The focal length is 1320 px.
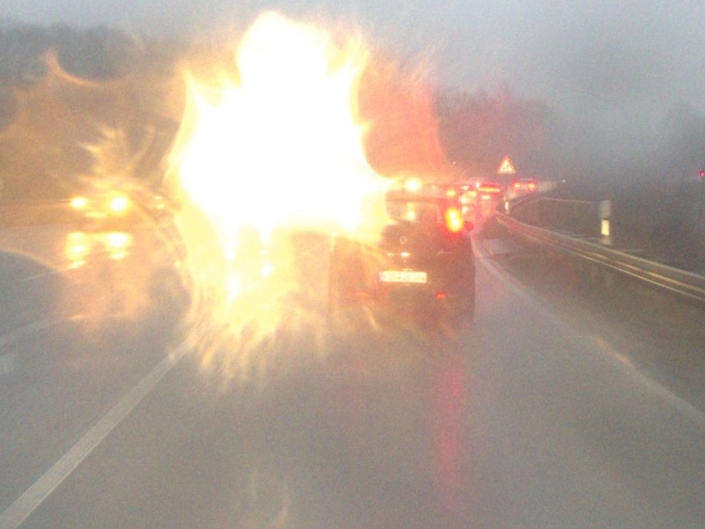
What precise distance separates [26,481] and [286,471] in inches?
51.0

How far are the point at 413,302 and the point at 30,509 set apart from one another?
774 centimetres

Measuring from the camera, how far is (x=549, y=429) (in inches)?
322

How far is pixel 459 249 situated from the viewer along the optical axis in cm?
1374

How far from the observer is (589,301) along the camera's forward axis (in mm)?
17228

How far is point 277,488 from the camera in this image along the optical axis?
662 cm

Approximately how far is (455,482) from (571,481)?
0.61 m

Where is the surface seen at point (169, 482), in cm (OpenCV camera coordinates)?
(-93, 105, 681)

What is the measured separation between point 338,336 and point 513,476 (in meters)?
6.66

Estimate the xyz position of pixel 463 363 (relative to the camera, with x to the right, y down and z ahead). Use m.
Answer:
(1.14, 0.96, 13.65)

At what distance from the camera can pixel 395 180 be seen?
13.7m

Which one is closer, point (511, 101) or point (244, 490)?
point (244, 490)

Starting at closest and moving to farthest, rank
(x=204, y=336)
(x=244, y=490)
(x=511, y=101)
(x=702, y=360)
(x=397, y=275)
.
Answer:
(x=244, y=490), (x=702, y=360), (x=204, y=336), (x=397, y=275), (x=511, y=101)

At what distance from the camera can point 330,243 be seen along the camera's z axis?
1366cm

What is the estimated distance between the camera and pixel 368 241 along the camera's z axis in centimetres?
1364

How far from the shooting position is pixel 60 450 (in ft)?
23.9

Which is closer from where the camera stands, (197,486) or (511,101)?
(197,486)

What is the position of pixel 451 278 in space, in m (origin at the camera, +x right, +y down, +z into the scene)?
(1.03, 0.14, 13.72)

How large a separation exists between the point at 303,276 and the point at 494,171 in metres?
47.4

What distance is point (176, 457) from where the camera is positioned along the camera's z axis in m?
7.51

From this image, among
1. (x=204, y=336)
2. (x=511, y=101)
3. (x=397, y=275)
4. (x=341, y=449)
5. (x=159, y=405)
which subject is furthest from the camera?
(x=511, y=101)

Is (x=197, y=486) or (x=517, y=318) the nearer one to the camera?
(x=197, y=486)

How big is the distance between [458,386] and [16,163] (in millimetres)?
29327
